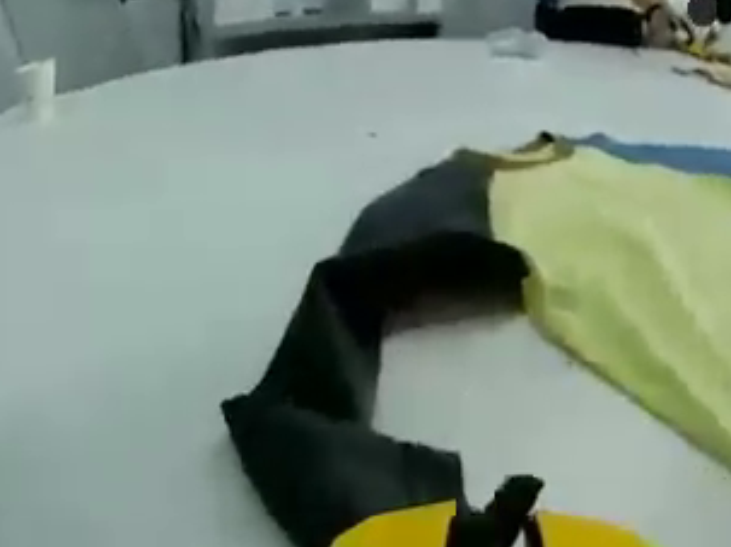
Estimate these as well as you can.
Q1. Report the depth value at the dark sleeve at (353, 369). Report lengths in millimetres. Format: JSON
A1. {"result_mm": 209}

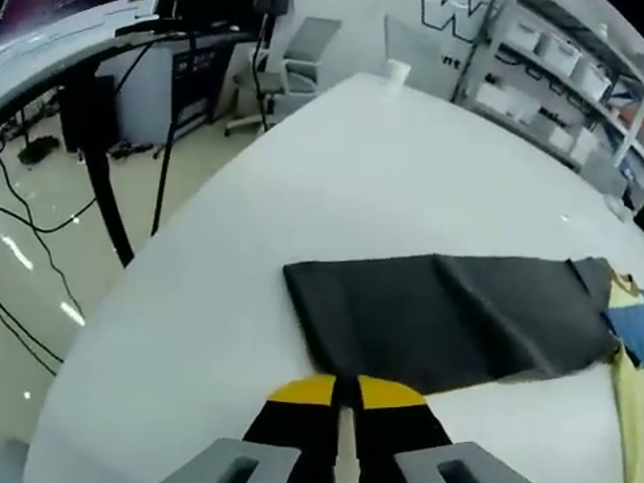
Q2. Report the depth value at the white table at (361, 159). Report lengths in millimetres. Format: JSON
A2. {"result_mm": 298}

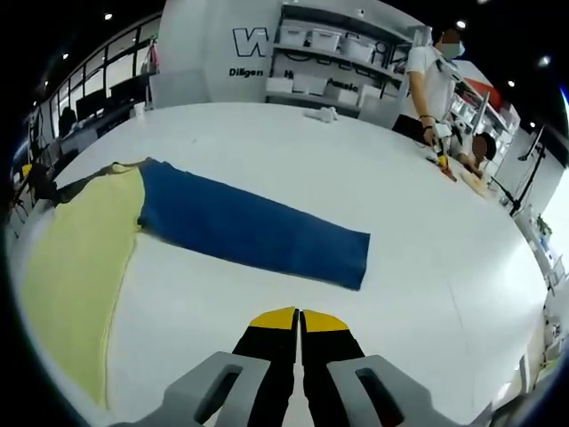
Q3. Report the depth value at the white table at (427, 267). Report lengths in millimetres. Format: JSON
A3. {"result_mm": 218}

